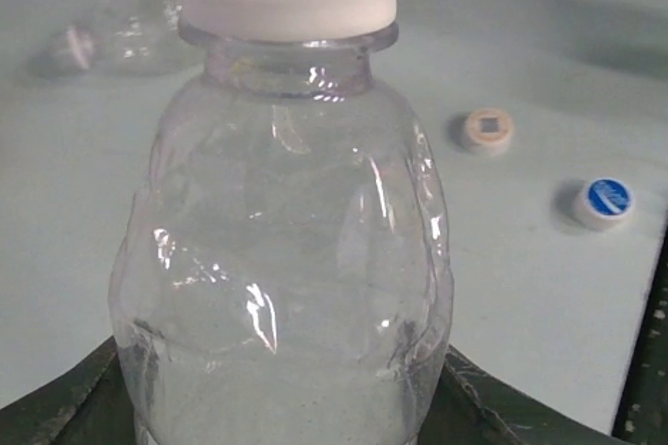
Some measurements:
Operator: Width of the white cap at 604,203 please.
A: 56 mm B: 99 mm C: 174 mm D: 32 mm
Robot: D
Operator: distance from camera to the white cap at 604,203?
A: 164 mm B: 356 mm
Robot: B
